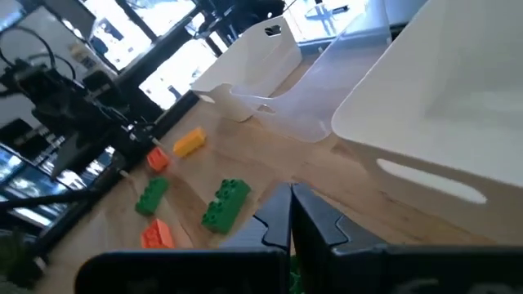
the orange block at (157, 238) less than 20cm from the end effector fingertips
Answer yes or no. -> No
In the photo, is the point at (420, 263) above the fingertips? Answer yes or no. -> No.
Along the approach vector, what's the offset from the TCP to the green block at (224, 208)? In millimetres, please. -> 163mm.
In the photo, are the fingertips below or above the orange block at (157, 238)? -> The fingertips appear above the orange block at (157, 238) in the photo.
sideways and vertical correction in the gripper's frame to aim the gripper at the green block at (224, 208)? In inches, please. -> The gripper should go 2.3in to the left and 4.6in down.
